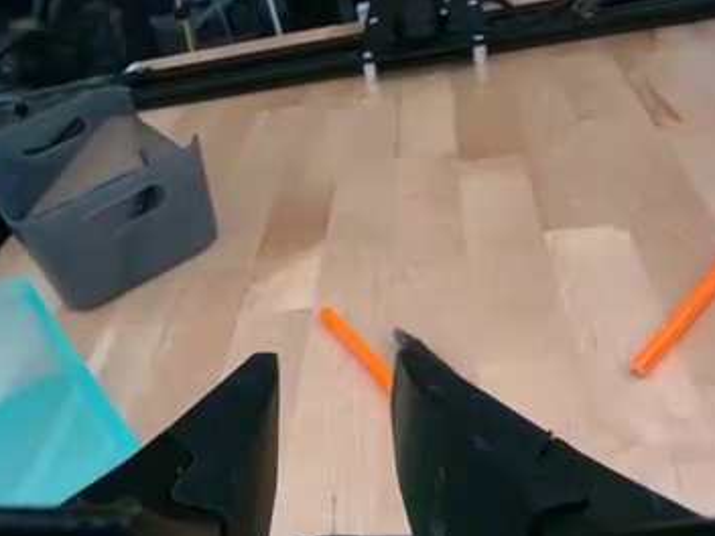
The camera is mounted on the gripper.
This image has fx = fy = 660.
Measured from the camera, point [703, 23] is 63.8 cm away.
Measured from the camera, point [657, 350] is 33.2 cm away.
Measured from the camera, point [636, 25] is 64.5 cm away.
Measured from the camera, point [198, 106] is 70.8 cm away.
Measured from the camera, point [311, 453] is 31.9 cm away.
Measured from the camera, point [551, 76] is 60.7 cm away.
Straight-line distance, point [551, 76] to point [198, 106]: 36.0 cm.
